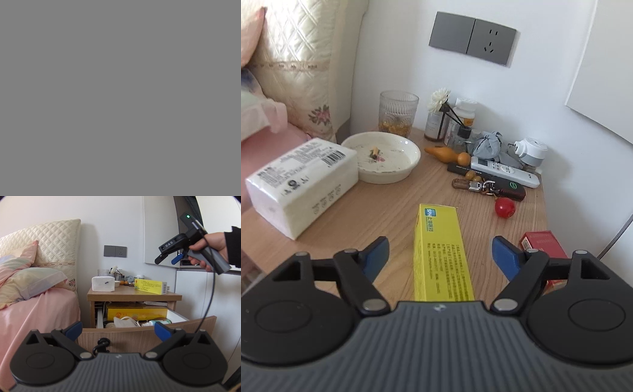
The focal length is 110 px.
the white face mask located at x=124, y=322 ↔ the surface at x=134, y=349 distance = 0.170m
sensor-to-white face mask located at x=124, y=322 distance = 0.376m
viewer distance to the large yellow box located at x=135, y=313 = 0.430m
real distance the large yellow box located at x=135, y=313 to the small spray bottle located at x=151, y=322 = 0.074m
